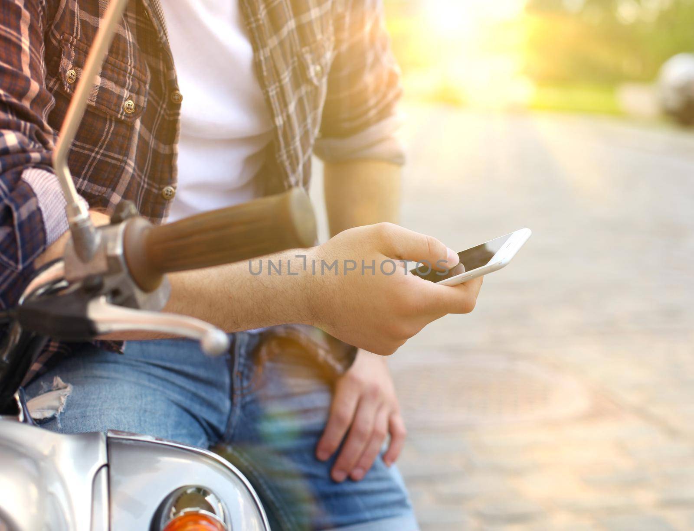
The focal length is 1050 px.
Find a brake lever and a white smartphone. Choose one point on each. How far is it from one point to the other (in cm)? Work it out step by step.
Brake lever: pixel (155, 323), depth ≈ 58.3 cm
White smartphone: pixel (478, 259), depth ≈ 81.3 cm
Difference across the image ≈ 21.1 cm
Depth difference = 81.3 − 58.3 = 23.0 cm
Total distance = √(difference across the image² + depth difference²) = √(21.1² + 23.0²) = 31.2 cm
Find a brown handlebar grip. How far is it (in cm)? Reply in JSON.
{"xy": [219, 236], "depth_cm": 59.9}
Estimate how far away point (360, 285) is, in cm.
77.4
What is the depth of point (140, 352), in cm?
96.3
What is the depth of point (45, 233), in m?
0.73
